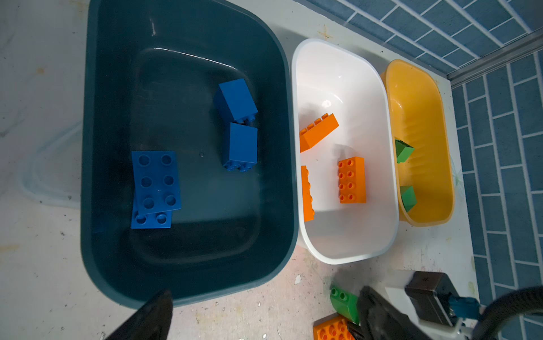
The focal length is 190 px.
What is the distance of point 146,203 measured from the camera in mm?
154

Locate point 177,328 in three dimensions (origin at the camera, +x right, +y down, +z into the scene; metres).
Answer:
(-0.088, 0.136, 0.193)

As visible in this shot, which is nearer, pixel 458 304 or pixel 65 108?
pixel 65 108

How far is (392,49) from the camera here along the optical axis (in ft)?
1.472

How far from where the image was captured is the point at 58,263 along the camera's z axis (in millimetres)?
161

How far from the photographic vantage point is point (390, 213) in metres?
0.261

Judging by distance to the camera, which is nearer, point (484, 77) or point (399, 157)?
point (399, 157)

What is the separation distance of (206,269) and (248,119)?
15.6 centimetres

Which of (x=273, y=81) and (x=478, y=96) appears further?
(x=478, y=96)

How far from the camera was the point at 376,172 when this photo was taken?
11.00 inches

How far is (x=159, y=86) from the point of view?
0.204 meters

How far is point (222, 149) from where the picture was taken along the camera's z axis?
22.7 centimetres

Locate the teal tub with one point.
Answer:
[112,118]

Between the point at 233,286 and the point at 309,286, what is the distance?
15.1cm

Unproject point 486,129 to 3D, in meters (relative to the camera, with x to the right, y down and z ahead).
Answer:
(0.599, -0.142, 0.515)

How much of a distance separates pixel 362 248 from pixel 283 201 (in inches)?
5.02

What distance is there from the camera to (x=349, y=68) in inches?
10.35

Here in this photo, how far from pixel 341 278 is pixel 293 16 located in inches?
15.29
